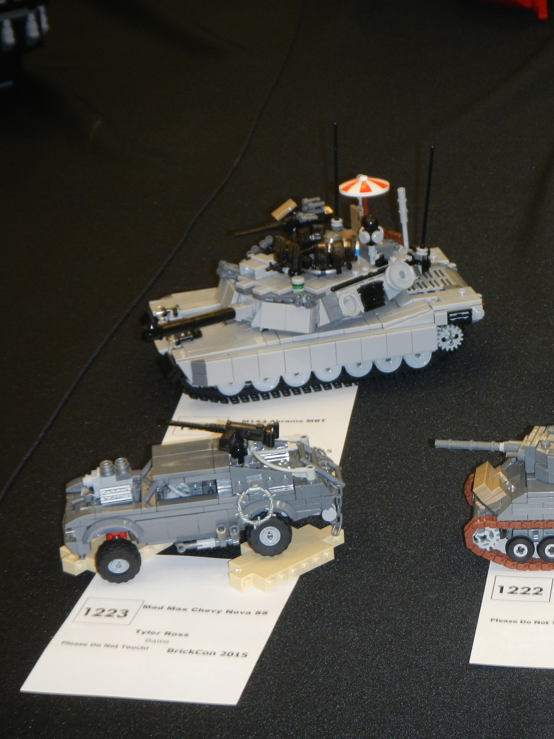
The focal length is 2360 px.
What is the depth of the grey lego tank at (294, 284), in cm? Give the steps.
Edges: (142, 337), (470, 286)
Actual size: about 20.9 cm
Size in the image = sqrt((470 - 142)^2 + (337 - 286)^2) = 332 px
Distance = focal length * actual size / size in the image = 2360 * 20.9 / 332 = 148.6 cm
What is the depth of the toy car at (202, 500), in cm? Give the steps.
Edges: (62, 523), (340, 474)
Actual size: about 15.2 cm
Size in the image = sqrt((340 - 62)^2 + (523 - 474)^2) = 282 px
Distance = focal length * actual size / size in the image = 2360 * 15.2 / 282 = 127.2 cm
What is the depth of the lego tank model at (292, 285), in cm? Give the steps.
Edges: (142, 338), (468, 285)
Actual size: about 20.8 cm
Size in the image = sqrt((468 - 142)^2 + (338 - 285)^2) = 330 px
Distance = focal length * actual size / size in the image = 2360 * 20.8 / 330 = 148.8 cm
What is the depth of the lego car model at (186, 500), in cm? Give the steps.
Edges: (63, 520), (341, 471)
Actual size: about 15.1 cm
Size in the image = sqrt((341 - 63)^2 + (520 - 471)^2) = 282 px
Distance = focal length * actual size / size in the image = 2360 * 15.1 / 282 = 126.4 cm
